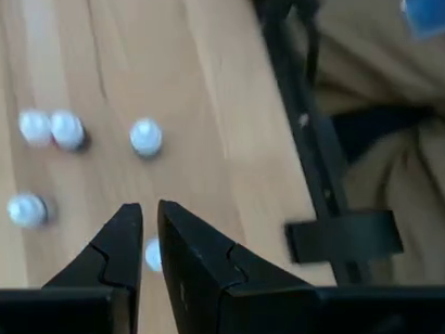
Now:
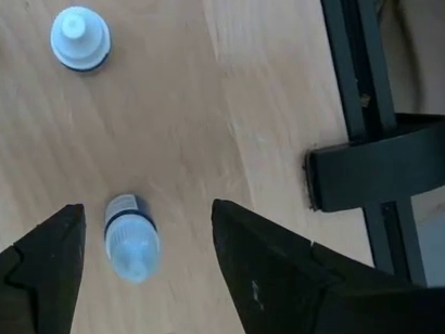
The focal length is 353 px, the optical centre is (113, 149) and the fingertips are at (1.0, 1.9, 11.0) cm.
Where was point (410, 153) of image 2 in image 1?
[360, 228]
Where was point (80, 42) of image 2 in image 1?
[147, 137]
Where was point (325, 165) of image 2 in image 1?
[298, 231]
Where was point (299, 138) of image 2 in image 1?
[281, 215]
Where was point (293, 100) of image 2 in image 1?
[276, 189]
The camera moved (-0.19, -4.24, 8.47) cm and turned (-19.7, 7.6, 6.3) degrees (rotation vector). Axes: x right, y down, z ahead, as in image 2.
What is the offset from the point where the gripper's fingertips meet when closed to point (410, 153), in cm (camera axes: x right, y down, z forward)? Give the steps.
Match in image 1: (360, 228)
Lens distortion: small
Corrected for the turn = (360, 228) rotated by (19.7, -7.6, -6.3) degrees = (295, 81)
Disparity in x = 295 - 410 = -115 px
Pixels from centre = 295 - 113 = 182 px
Depth = (focal length × move right - pixels from centre × move ahead) / disparity = (353 × (-0.19) - 182 × 8.47) / (-115) = (-67.07 - 1541.54) / (-115) = -1608.61 / (-115) = 14.0 cm
Right of the camera ≈ 12.0 cm
Down from the camera ≈ 0.2 cm
From the fingertips = (right, down, depth) - fingertips = (12.0, 0.2, 14.0) - (1.0, 1.9, 11.0) = (11.0, -1.7, 3.0) cm
If I closed now, would that point be between the fingertips? no
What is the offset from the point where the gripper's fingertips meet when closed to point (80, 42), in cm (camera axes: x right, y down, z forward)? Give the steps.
Match in image 1: (147, 137)
Lens distortion: small
Corrected for the turn = (147, 137) rotated by (19.7, -7.6, -6.3) degrees = (92, 8)
Disparity in y = 8 - 42 = -34 px
Pixels from centre = 8 - 149 = -141 px
Depth = (focal length × move down - pixels from centre × move ahead) / disparity = (353 × (-4.24) - (-141) × 8.47) / (-34) = (-1496.72 - (-1194.27)) / (-34) = -302.45 / (-34) = 8.9 cm
Right of the camera = (x - centre x) × depth / focal length = (80 - 113) × 8.9 / 353 = -0.8 cm
Down from the camera = (y - centre y) × depth / focal length = (42 - 149) × 8.9 / 353 = -2.7 cm
From the fingertips = (right, down, depth) - fingertips = (-0.8, -2.7, 8.9) - (1.0, 1.9, 11.0) = (-1.8, -4.6, -2.1) cm
If I closed now, would that point be between the fingertips? no
